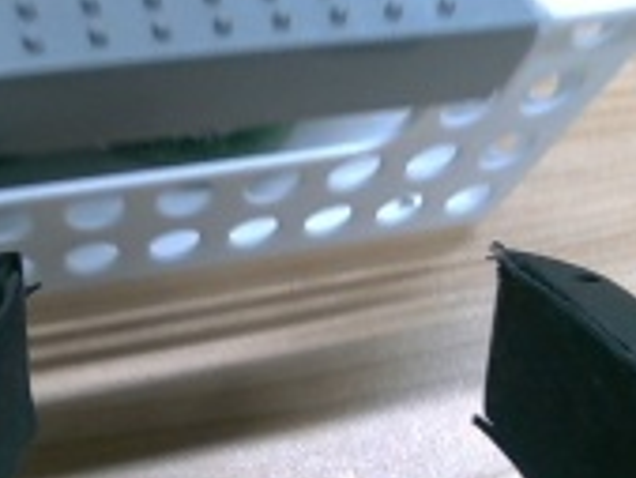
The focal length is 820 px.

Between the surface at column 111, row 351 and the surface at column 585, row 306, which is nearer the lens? The surface at column 585, row 306.
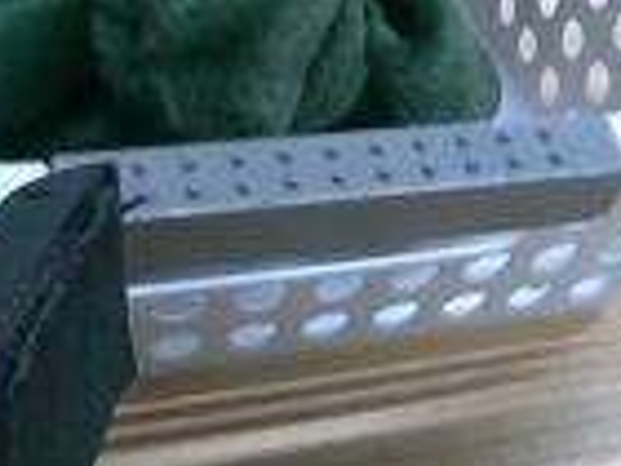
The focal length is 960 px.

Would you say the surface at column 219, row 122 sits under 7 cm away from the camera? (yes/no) No.
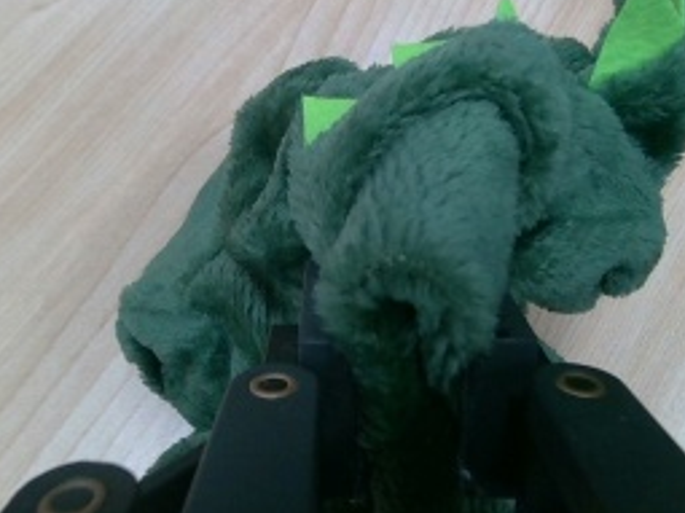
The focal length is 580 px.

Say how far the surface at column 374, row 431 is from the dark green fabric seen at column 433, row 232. Roughly 3.1 cm.
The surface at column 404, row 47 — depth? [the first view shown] Roughly 9.2 cm.
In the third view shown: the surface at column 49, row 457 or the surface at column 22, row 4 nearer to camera The surface at column 49, row 457.
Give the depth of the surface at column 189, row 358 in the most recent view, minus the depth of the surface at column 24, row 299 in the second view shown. 5.0 cm.
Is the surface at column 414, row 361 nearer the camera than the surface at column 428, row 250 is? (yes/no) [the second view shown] No.
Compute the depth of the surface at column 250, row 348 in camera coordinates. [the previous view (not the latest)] Roughly 18.5 cm.
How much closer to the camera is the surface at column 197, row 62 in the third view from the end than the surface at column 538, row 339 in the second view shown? 12.3 cm.
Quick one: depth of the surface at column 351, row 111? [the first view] Roughly 9.9 cm.
